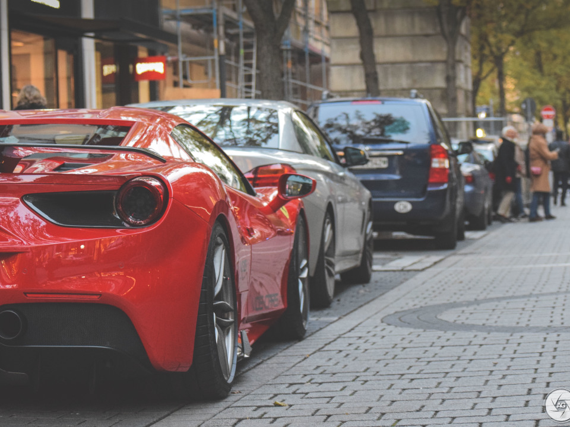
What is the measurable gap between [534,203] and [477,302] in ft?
44.8

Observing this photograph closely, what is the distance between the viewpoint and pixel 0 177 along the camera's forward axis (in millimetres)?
4179

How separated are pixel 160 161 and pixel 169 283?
62 cm

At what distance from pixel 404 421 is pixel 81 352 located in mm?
1316

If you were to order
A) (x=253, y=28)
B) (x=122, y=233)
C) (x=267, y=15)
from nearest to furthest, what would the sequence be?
(x=122, y=233) → (x=267, y=15) → (x=253, y=28)

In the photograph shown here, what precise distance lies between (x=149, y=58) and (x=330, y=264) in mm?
15462

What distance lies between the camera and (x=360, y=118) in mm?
13551

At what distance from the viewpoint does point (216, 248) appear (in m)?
4.77

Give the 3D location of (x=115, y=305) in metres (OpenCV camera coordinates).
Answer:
(-0.64, 0.35, 4.10)

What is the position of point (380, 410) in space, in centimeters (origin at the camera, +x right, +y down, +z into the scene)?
(40, 84, 460)

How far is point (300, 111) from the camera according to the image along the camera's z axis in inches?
353

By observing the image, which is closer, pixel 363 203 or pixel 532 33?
pixel 363 203

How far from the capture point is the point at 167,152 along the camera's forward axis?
5064mm

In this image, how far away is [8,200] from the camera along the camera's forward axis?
4.13 meters

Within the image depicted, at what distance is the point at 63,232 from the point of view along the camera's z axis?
162 inches

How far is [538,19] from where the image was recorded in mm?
41408

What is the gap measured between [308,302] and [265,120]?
1.95 m

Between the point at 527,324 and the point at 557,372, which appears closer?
the point at 557,372

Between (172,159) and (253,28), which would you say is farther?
(253,28)

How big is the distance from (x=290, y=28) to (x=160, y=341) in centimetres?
3505

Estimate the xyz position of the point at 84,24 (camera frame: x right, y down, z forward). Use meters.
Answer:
(-3.51, -3.32, 18.87)

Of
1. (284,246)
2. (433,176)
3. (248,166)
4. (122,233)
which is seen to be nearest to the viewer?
(122,233)

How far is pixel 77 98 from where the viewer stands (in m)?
21.3
